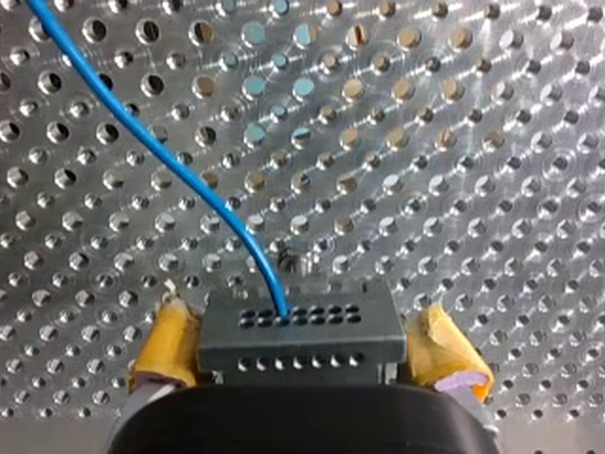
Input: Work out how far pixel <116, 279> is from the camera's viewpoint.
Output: 26.5 cm.
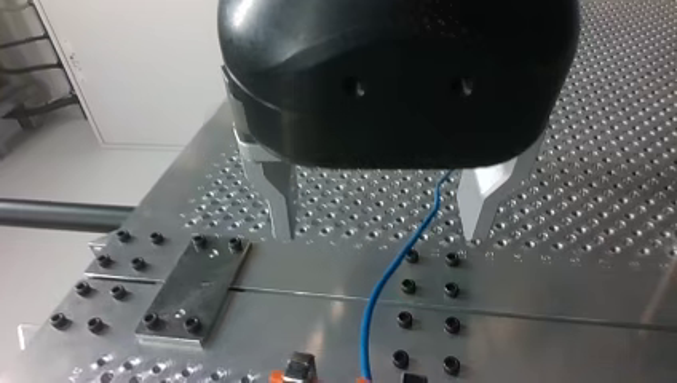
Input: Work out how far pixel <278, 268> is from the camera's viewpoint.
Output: 37.2 cm.
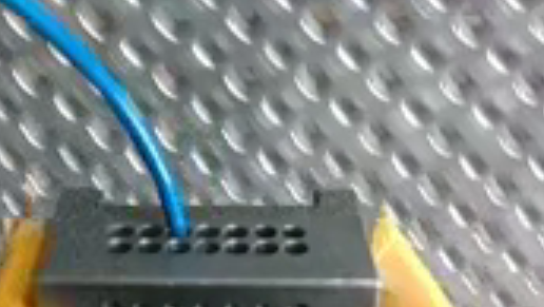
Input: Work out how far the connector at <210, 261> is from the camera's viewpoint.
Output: 11.8 cm.
